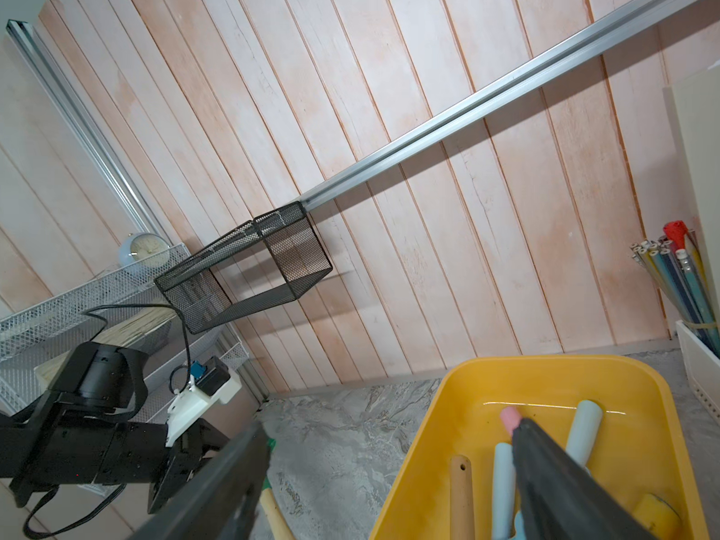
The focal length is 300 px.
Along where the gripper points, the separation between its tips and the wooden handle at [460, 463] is 141mm.
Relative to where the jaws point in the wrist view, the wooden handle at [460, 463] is 238mm down.
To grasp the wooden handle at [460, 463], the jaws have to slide right.
